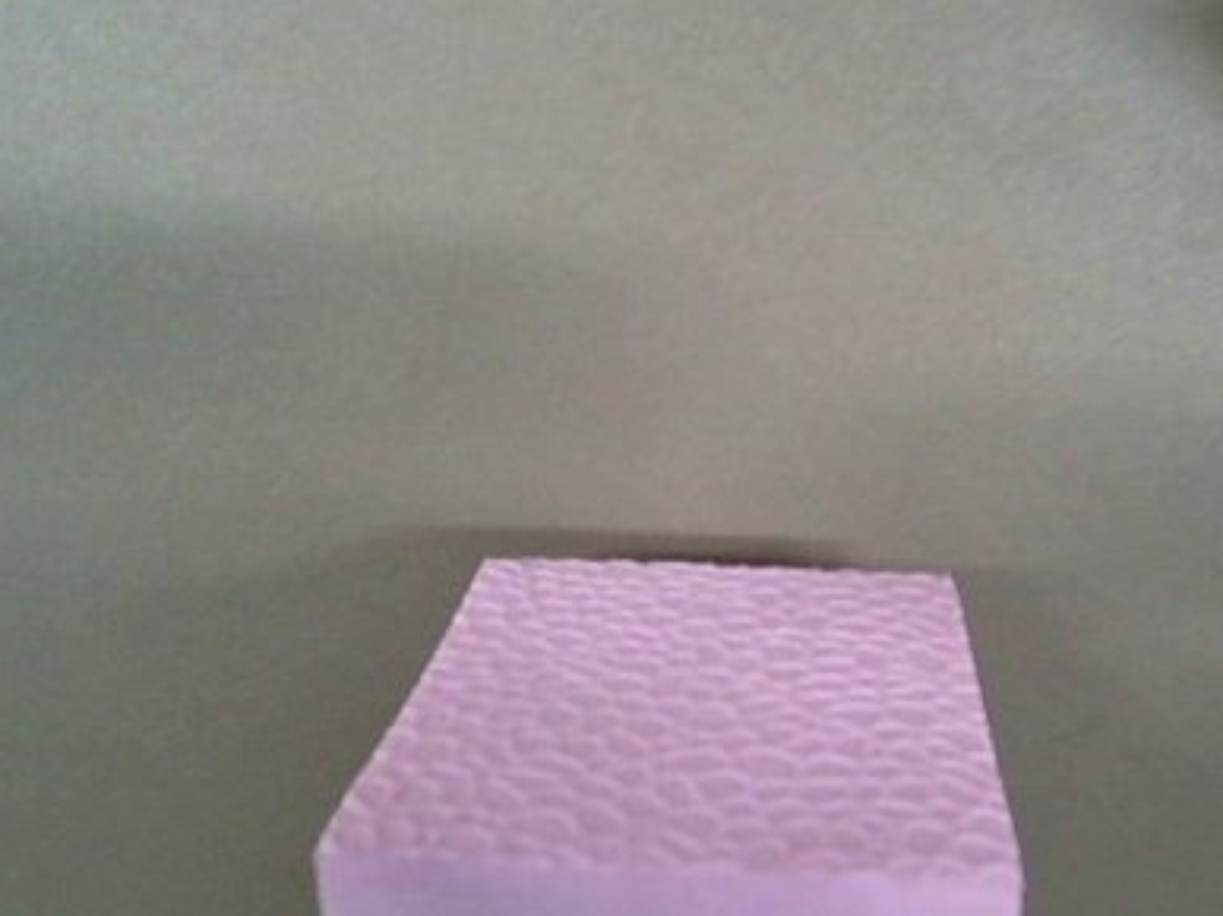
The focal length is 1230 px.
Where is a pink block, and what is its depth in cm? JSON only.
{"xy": [665, 794], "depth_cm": 11.4}
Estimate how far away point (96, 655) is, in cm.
18.0
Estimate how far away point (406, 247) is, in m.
0.17
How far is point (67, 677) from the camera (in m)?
0.18
